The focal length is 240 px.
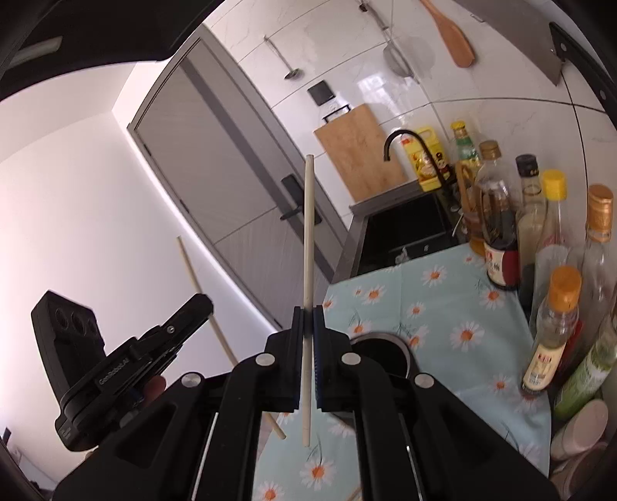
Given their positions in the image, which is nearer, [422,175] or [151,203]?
[422,175]

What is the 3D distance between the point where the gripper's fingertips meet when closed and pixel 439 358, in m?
0.32

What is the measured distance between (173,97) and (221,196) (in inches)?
27.34

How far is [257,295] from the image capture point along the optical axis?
167.6 cm

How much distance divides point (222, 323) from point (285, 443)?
1316mm

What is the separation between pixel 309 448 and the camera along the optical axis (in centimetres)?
29.8

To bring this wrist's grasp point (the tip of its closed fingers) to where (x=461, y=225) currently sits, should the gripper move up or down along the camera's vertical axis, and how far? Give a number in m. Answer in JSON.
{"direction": "up", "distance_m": 0.120}

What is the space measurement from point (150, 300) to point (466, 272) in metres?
1.48

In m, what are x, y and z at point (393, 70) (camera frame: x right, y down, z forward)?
(0.306, -0.649, 0.595)

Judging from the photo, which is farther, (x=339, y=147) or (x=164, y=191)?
(x=164, y=191)

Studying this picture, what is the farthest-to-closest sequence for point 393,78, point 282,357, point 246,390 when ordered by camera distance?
point 393,78
point 282,357
point 246,390

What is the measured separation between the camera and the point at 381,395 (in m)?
0.06

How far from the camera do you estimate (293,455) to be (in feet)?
0.98

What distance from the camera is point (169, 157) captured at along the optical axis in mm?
1208

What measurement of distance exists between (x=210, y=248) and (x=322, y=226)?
2.678 ft

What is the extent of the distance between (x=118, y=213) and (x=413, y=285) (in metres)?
1.55

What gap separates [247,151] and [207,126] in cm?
28.2

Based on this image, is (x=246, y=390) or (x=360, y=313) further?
(x=360, y=313)

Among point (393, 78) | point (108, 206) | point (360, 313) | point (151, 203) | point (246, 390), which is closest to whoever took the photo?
point (246, 390)

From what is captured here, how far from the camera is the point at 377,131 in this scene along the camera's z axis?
32.07 inches

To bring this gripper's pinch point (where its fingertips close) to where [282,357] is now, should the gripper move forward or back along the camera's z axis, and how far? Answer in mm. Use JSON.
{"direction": "back", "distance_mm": 45}

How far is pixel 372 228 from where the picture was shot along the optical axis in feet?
3.12

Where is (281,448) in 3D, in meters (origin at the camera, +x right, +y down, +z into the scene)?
(-0.044, 0.346, 0.319)

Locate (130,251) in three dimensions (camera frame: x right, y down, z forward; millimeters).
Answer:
(-1044, -25, 1129)

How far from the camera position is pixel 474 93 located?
292mm

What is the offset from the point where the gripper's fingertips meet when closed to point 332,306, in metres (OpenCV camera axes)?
(0.068, 0.096, 0.480)

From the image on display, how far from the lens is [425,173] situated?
2.613ft
